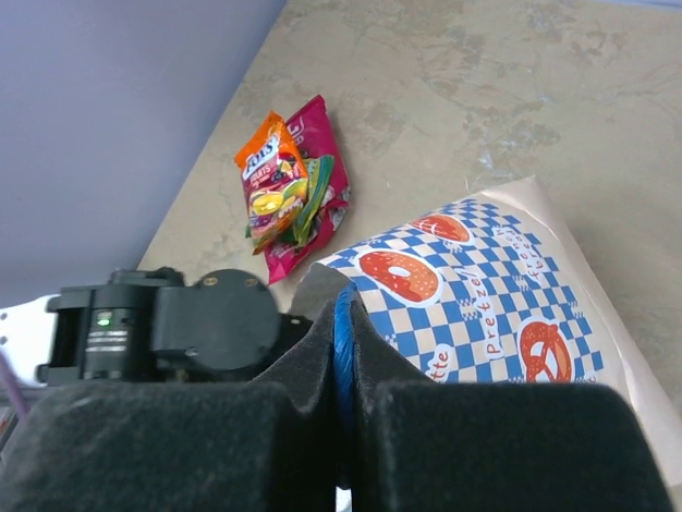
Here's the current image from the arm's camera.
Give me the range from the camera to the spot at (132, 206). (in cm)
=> about 83.7 centimetres
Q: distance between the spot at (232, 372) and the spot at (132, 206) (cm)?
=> about 72.0 centimetres
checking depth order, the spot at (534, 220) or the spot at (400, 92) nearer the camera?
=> the spot at (534, 220)
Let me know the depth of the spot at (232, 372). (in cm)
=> about 22.8 centimetres
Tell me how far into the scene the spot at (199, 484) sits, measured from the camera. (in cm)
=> about 2.9 centimetres
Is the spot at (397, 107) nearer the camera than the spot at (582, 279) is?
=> no
